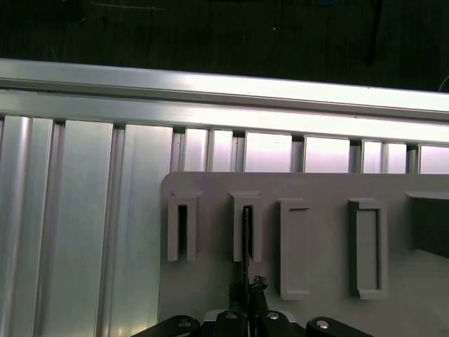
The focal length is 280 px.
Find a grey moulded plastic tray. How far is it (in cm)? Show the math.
Location: (351, 247)
Edges: (304, 323), (306, 173)
Size in pixels = √((306 − 304)² + (323 − 173)²) = 150 px
True size ≈ 9.5 cm
Distance = focal length × true size ÷ size in pixels = 280 × 9.5 ÷ 150 = 17.7 cm
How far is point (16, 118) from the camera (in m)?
0.177
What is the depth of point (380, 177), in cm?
18.0
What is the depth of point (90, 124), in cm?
17.9
